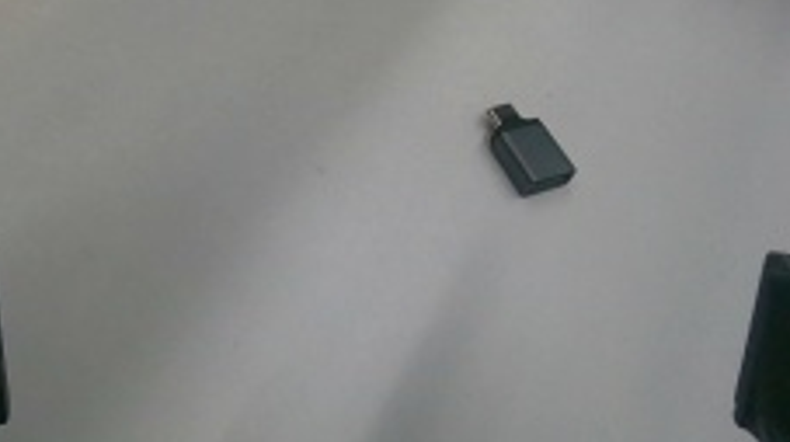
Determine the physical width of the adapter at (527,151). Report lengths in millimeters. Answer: 16 millimeters
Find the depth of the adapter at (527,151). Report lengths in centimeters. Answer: 19.0 centimeters
